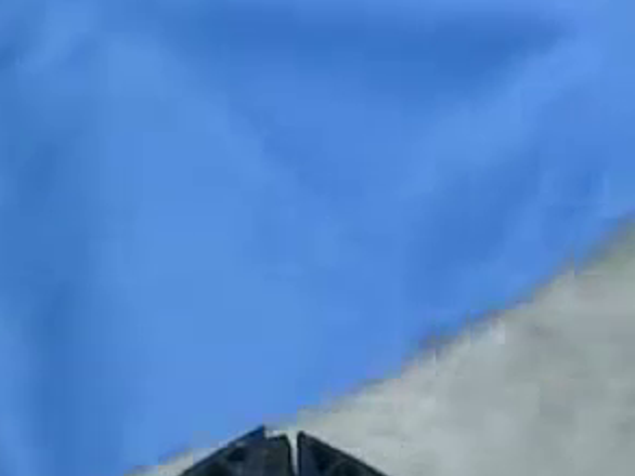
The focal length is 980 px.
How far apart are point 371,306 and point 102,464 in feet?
0.243

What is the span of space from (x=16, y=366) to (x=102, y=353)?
0.019 metres

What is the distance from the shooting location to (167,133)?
21.7cm

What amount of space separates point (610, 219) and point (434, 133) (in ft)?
0.161

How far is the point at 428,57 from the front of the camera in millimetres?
221

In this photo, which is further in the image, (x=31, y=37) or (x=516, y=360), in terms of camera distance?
(x=516, y=360)

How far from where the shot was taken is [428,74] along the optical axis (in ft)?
0.728

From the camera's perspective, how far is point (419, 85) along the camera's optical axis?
0.730 feet

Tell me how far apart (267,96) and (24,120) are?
0.167 feet

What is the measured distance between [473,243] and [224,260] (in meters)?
0.059

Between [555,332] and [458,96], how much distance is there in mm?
66

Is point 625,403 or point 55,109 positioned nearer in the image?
point 55,109

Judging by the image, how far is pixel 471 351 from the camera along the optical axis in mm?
242

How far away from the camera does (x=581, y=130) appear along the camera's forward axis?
231 millimetres

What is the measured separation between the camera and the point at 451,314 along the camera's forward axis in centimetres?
23.8

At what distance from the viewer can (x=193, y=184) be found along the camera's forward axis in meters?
0.220

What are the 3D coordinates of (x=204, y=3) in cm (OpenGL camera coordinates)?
(-2.3, 4.8, -21.1)

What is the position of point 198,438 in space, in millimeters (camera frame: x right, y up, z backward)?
(-29, -48, -235)

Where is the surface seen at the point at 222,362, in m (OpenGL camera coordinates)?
(-0.023, -0.029, -0.231)

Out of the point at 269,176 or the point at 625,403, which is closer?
the point at 269,176

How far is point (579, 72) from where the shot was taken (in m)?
0.228
